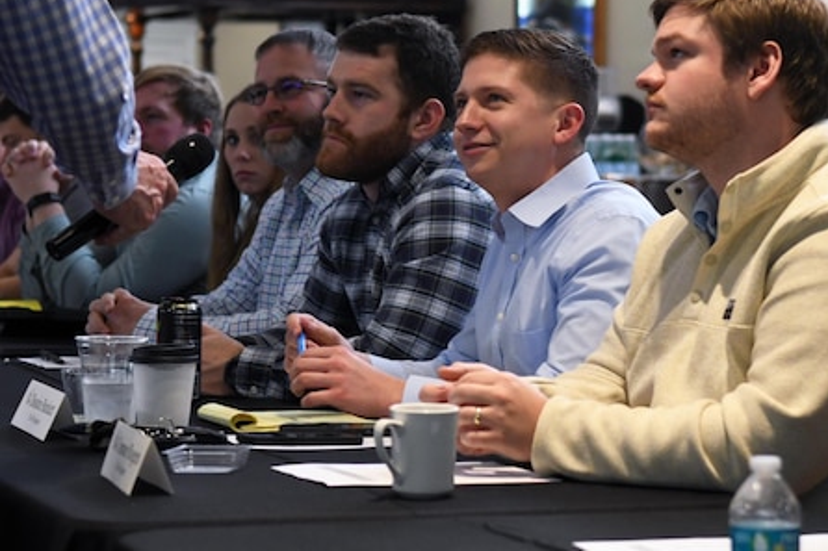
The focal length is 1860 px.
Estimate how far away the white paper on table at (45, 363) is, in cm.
360.9
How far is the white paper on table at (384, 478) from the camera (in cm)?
225.2
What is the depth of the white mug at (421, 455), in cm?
207.2
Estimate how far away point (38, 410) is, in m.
2.637
